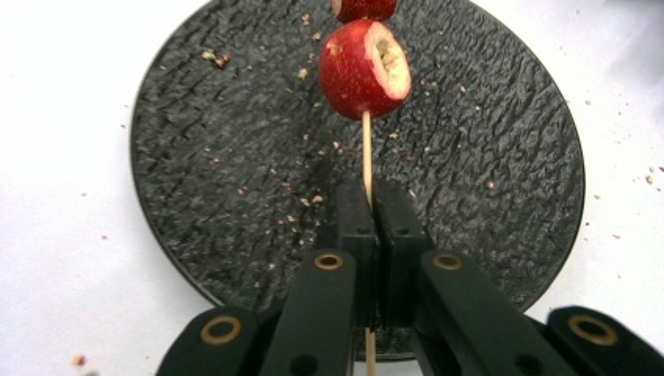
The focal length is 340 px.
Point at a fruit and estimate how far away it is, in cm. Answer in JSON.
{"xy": [362, 65], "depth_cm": 9.4}
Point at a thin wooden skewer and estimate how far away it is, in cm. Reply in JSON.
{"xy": [367, 171], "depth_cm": 10.9}
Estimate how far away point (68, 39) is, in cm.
18.6
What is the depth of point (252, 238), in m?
0.137
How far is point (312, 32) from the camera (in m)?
0.189
